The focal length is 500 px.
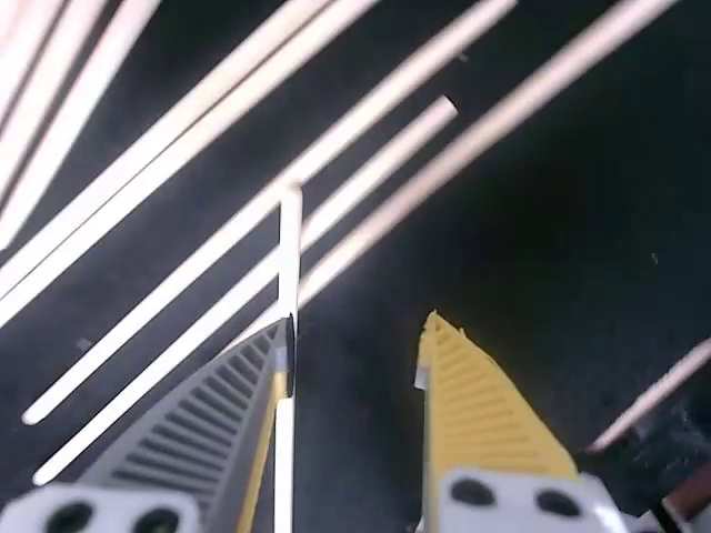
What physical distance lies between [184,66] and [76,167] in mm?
42

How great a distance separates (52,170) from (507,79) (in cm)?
12.5

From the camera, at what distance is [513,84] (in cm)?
13.3

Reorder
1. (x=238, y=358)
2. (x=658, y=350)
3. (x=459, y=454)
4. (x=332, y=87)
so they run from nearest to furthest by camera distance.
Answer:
(x=459, y=454), (x=238, y=358), (x=332, y=87), (x=658, y=350)

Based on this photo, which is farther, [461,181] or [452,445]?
[461,181]

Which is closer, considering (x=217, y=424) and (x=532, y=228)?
(x=217, y=424)

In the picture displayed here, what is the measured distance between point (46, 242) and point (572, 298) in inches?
6.41

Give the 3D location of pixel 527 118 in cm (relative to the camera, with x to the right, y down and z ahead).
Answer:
(5.0, -3.8, 13.7)

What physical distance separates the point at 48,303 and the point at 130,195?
4.8 centimetres

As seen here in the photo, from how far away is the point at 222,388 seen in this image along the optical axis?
0.10 metres

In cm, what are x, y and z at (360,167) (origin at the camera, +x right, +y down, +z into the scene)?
(0.5, -2.6, 14.2)

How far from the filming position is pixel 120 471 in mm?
78

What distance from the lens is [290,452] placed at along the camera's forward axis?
0.19 meters

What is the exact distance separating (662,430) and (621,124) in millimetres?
121

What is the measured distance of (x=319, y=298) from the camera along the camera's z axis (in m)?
0.16

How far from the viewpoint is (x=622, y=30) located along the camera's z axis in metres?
0.13

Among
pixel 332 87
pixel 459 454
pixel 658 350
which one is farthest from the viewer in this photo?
pixel 658 350

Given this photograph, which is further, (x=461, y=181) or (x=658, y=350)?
(x=658, y=350)

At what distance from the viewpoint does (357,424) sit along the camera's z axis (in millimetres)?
185

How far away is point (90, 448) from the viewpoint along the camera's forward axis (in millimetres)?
187

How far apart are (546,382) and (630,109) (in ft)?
0.31

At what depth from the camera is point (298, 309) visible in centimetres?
16.3

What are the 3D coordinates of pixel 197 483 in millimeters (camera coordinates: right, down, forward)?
(-22, 35, 78)
